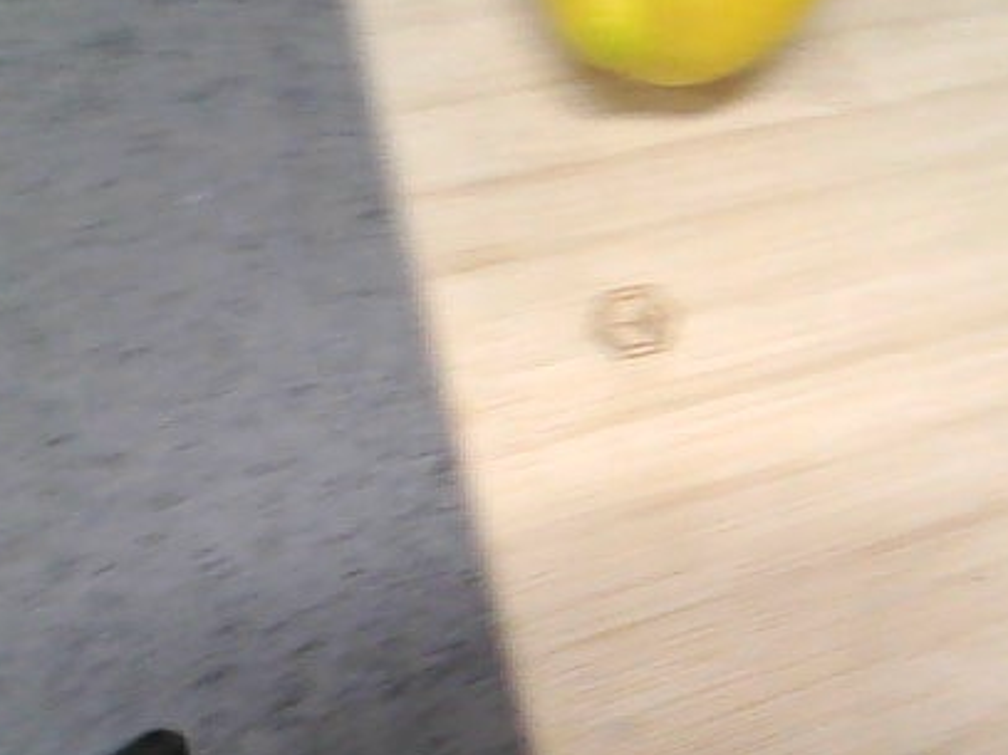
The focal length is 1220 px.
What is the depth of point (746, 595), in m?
0.235
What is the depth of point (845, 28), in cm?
28.9
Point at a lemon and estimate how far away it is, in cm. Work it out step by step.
Location: (652, 11)
Opposite edges: (551, 12), (803, 12)
Size in pixels = 803 - 551 = 252 px
Real size ≈ 5.1 cm
Distance = focal length × real size / size in pixels = 1220 × 5.1 / 252 = 24.7 cm
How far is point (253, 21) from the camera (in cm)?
28.2
